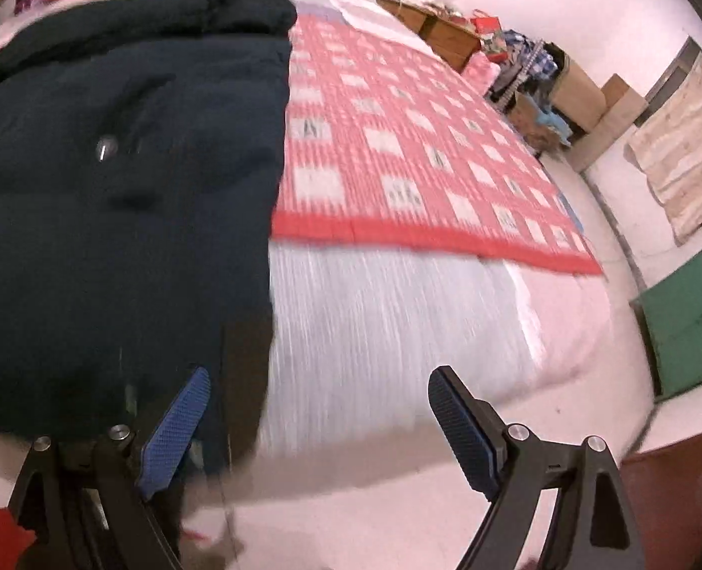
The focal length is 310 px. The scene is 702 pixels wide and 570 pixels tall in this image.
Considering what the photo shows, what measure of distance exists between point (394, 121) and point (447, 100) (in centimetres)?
26.0

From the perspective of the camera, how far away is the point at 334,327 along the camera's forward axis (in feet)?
0.67

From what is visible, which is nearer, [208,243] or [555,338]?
[208,243]

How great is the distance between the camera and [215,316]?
0.548 feet

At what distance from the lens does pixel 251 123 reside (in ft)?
0.71

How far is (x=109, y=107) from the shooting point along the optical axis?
16.5 centimetres

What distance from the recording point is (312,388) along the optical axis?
18.9 centimetres

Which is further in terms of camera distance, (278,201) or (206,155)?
(278,201)

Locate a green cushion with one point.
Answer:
(687, 316)

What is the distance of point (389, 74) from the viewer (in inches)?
18.33

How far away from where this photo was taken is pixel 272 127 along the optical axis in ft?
0.75

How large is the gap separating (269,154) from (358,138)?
12.6cm

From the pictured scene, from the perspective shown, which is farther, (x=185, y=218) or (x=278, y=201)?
(x=278, y=201)

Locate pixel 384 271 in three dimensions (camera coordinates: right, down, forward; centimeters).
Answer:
(2.6, -1.0, 23.9)

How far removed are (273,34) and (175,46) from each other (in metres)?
0.14

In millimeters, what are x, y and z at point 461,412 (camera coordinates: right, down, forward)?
(34, 38, 83)

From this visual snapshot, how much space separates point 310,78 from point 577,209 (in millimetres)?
2524

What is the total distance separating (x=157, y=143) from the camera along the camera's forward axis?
0.18m
